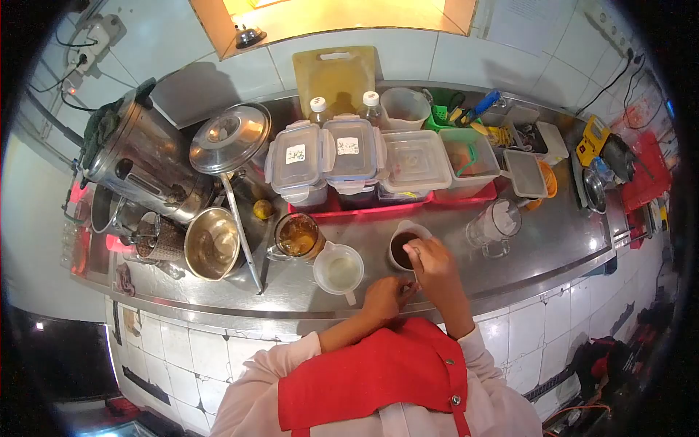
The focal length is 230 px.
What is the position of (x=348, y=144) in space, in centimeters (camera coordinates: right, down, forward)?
(0.7, -14.5, 41.7)

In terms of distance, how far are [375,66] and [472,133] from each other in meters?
0.297

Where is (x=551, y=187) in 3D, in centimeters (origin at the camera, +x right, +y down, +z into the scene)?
(65.4, -10.2, 47.6)

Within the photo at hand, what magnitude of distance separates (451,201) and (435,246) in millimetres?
220

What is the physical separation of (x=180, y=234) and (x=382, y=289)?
60.0 centimetres

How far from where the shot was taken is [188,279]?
0.551 m

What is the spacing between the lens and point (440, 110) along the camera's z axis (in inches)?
19.74

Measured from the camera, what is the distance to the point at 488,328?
119.7 centimetres

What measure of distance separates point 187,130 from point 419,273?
2.360 ft

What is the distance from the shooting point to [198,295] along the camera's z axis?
1.745 ft

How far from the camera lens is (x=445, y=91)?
483mm

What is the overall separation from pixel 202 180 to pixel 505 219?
0.730 metres

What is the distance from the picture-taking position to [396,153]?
0.451 meters

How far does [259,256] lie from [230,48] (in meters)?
0.565

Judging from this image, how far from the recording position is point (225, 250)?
1.874 ft

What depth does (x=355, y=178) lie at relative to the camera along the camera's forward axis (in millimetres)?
399

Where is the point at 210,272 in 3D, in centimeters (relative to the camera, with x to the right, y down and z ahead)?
(-37.1, 14.4, 52.6)

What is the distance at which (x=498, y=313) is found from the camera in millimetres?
1185
